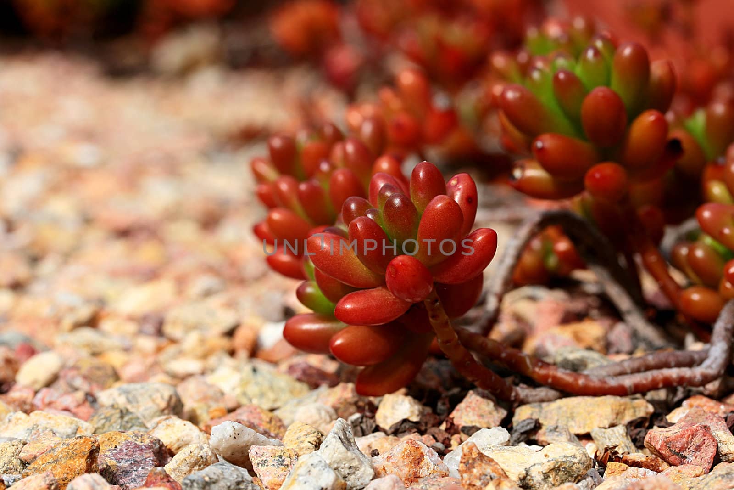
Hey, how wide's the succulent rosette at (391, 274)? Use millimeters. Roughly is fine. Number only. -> 41
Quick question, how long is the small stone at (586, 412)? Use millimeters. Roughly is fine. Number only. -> 29
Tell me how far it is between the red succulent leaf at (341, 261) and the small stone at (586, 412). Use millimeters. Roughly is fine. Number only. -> 61
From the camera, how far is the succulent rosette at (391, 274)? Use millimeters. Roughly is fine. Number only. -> 192
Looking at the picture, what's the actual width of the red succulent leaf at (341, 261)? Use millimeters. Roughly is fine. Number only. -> 6
